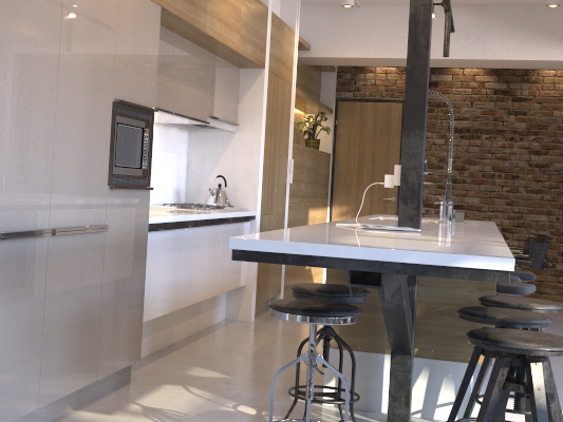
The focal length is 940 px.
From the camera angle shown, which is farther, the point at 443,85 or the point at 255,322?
the point at 443,85

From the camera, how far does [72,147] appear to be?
12.8ft

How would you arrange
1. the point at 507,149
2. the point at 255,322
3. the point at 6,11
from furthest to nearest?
the point at 507,149
the point at 255,322
the point at 6,11

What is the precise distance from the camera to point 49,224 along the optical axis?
374 cm

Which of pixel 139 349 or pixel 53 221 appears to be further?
pixel 139 349

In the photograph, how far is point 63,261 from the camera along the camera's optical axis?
12.8 feet

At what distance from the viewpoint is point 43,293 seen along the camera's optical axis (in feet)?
12.3

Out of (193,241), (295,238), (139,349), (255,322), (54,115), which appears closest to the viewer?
(295,238)

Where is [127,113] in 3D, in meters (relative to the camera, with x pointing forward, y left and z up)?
(4.58, 0.76, 0.48)

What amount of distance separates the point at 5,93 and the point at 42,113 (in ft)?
1.02

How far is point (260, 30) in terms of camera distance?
7111mm

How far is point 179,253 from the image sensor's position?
5636 mm

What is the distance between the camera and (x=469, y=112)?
10.6 meters

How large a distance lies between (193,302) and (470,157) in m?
5.47

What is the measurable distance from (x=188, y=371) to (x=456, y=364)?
5.01ft

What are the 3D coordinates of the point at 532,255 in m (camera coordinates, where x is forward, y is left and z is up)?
(6.98, -1.79, -0.32)

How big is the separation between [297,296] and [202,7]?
223 cm

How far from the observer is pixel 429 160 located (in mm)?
10742

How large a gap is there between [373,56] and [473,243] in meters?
5.87

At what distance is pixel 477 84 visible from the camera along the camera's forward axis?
10.6m

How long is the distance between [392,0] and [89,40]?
209 inches

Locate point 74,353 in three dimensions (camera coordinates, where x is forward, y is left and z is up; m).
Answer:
(4.08, 0.91, -0.63)

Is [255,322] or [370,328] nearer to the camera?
[370,328]
